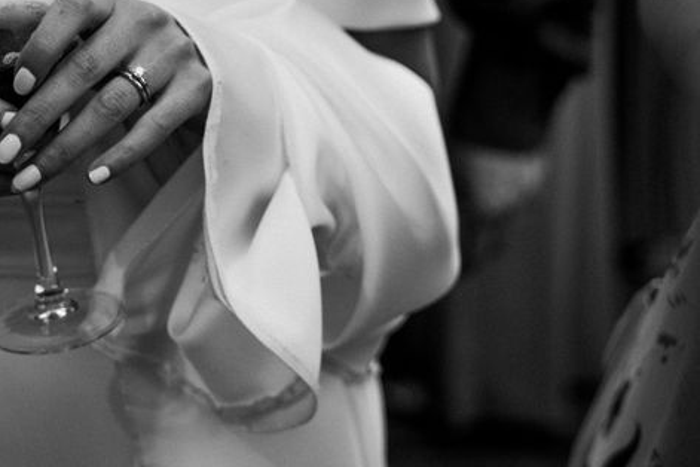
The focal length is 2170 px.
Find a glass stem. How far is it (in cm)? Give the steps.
Position in the image: (40, 246)
Opposite edges: (30, 189), (49, 295)
Apparent size = √((49 − 30)² + (295 − 189)²) = 108 px
Physical size ≈ 5.1 cm
Distance = focal length × physical size ÷ apparent size = 2170 × 5.1 ÷ 108 = 102.5 cm
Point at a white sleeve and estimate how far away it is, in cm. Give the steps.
Position in the image: (302, 210)
Opposite edges: (269, 427), (329, 23)
Apparent size = √((329 − 269)² + (427 − 23)²) = 408 px
Physical size ≈ 19.9 cm
Distance = focal length × physical size ÷ apparent size = 2170 × 19.9 ÷ 408 = 105.8 cm
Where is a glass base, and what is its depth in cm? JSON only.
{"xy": [55, 323], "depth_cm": 101.9}
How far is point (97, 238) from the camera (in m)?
1.059
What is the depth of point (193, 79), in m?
0.993
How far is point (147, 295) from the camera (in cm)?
106.0
